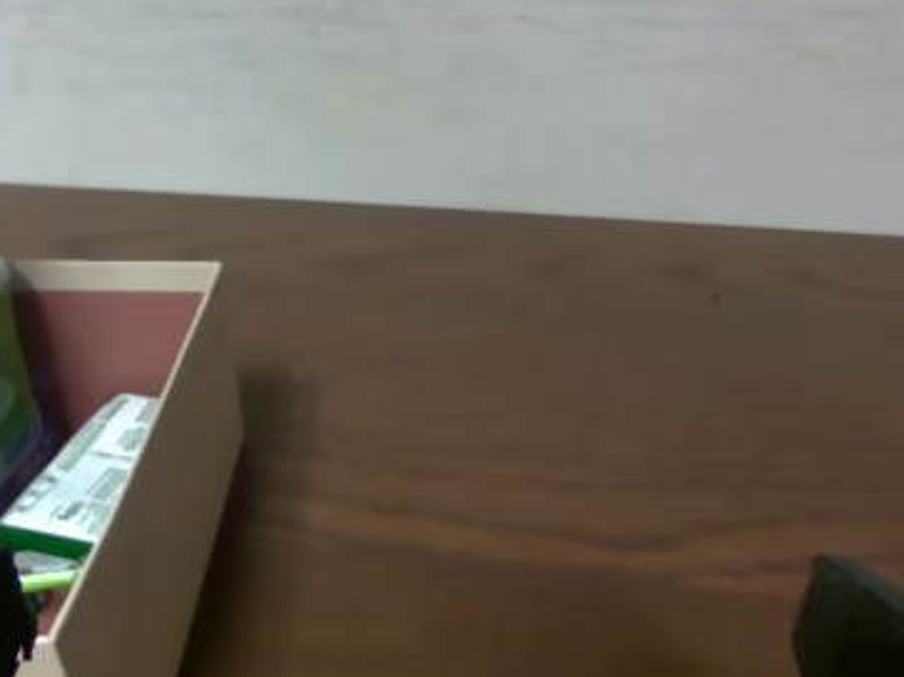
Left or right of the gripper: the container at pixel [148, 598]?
left
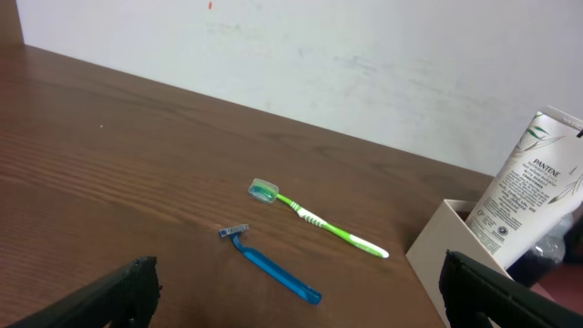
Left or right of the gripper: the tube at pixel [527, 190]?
right
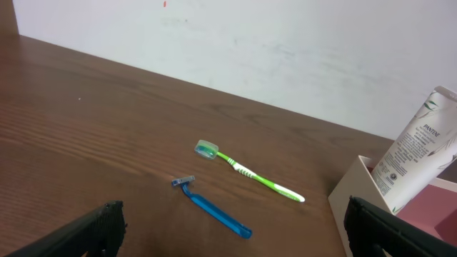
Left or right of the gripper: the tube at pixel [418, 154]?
right
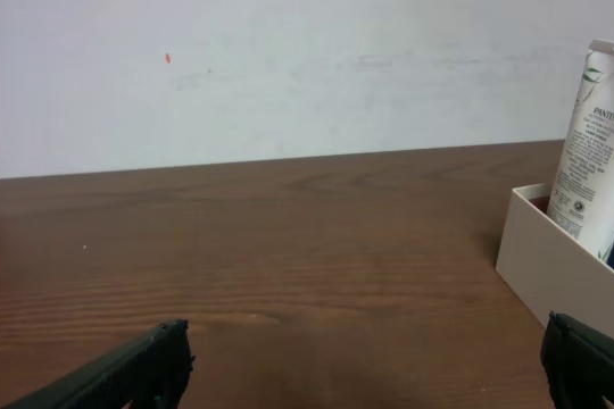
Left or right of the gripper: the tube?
right
